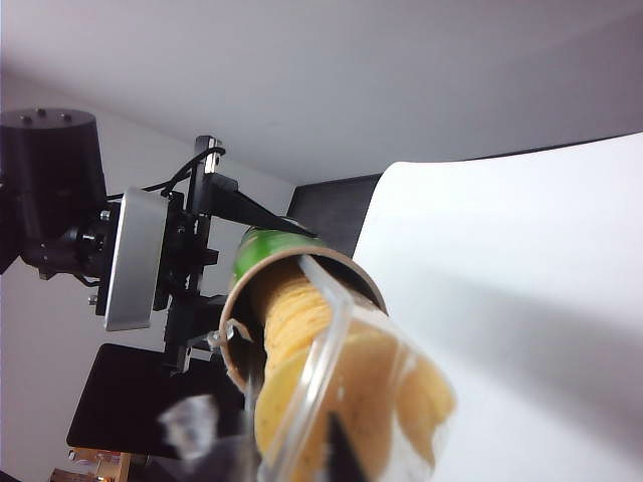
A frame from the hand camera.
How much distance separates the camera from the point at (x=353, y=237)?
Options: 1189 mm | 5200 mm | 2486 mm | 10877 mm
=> 2486 mm
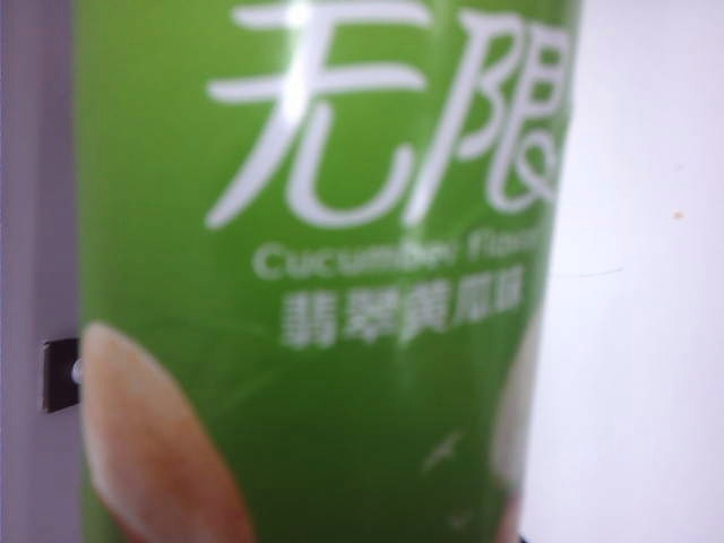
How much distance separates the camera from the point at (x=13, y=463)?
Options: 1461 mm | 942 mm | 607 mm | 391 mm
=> 607 mm
